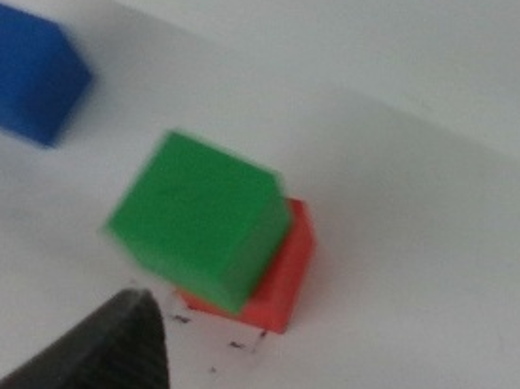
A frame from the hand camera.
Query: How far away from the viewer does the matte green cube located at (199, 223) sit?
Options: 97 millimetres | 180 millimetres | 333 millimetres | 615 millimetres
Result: 333 millimetres
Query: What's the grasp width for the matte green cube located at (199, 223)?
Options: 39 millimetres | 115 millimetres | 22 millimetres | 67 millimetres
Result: 67 millimetres
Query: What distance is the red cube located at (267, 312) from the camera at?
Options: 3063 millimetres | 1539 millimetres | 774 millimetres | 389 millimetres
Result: 389 millimetres
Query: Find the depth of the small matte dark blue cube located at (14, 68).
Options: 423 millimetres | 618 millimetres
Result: 423 millimetres
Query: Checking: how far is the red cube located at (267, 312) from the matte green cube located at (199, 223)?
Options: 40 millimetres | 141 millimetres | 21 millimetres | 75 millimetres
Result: 75 millimetres
